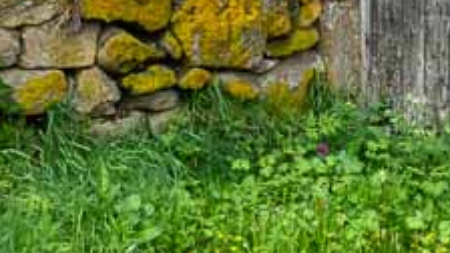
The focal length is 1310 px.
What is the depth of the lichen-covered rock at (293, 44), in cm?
543.4
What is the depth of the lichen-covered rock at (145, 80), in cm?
494.9
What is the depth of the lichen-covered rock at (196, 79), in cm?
506.2
